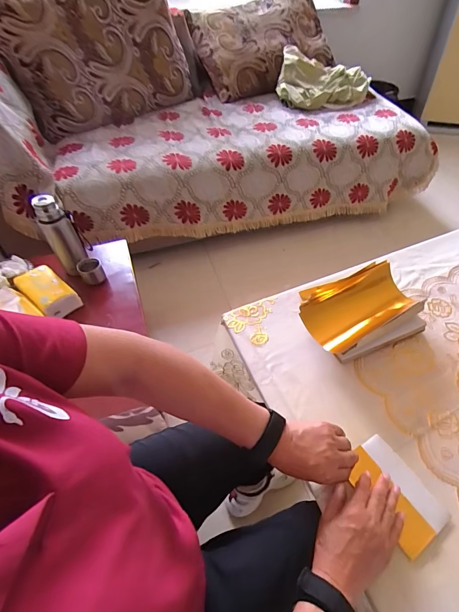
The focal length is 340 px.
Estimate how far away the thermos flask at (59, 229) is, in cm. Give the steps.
Edge pixels: (36, 194), (78, 274)
True size ≈ 24.8 cm
Size in pixels = sqrt((78 - 36)^2 + (274 - 194)^2) = 90 px
Distance = focal length * true size / size in pixels = 340 * 24.8 / 90 = 93.7 cm
